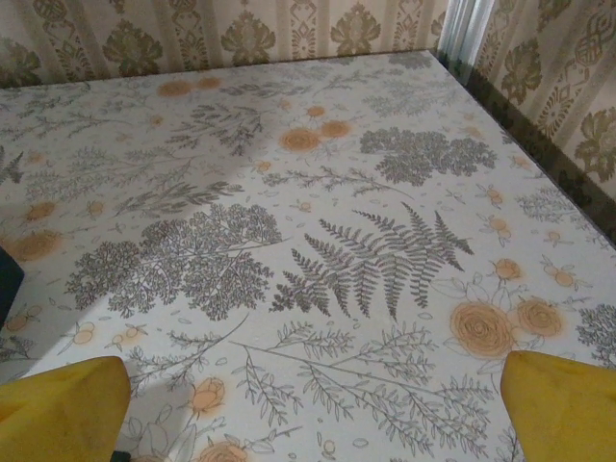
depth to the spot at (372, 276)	27 cm
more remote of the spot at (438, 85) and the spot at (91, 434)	the spot at (438, 85)
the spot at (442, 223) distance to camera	30 cm
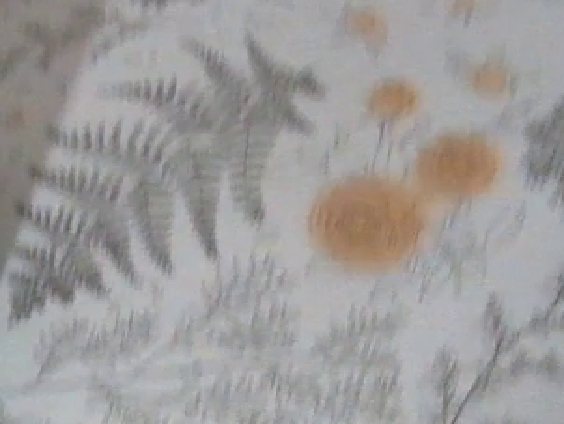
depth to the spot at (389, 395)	25 cm
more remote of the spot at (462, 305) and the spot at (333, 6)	the spot at (333, 6)
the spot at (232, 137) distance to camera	30 cm
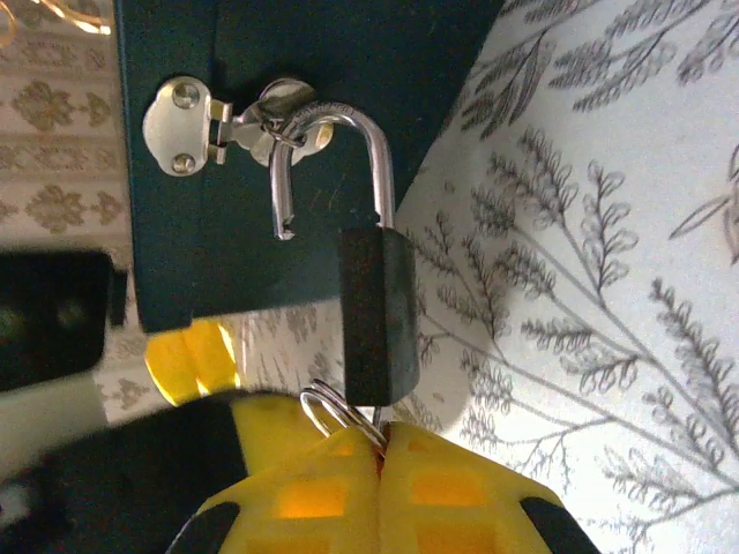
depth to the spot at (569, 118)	9 cm
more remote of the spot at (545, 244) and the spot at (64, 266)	the spot at (64, 266)
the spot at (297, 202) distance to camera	12 cm
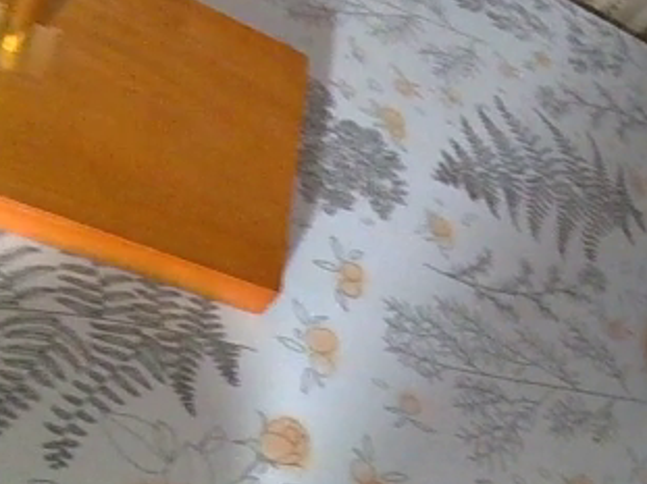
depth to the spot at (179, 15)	33 cm
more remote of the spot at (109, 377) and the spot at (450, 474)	the spot at (450, 474)
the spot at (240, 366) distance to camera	28 cm
